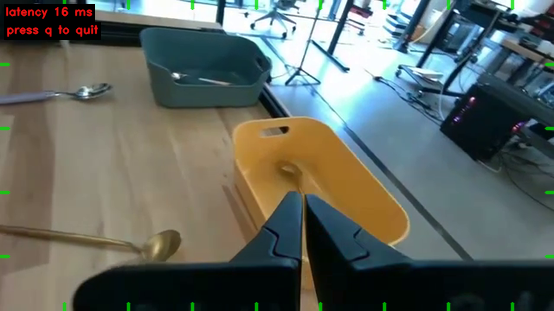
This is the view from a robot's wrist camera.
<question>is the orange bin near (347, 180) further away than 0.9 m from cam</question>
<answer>No.</answer>
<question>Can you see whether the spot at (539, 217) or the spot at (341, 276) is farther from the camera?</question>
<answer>The spot at (539, 217).</answer>
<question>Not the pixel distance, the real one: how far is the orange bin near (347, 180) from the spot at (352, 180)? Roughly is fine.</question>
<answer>0.01 m.</answer>
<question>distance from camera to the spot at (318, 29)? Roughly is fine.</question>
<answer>3.62 m.</answer>
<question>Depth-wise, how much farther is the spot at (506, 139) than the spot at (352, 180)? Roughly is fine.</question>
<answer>1.91 m.</answer>
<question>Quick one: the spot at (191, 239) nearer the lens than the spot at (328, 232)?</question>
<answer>No.</answer>
